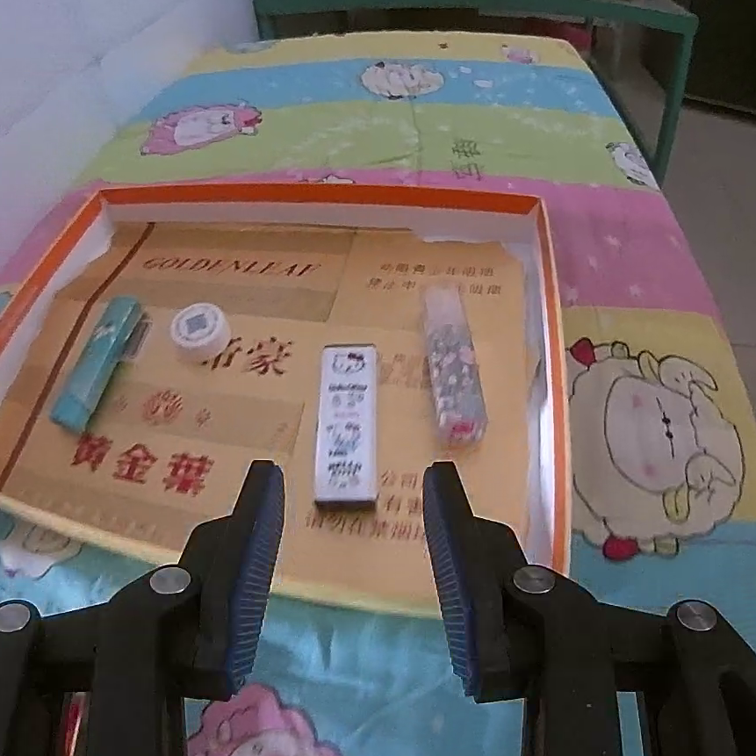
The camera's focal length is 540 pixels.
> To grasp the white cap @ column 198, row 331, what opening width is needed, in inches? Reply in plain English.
About 1.2 inches.
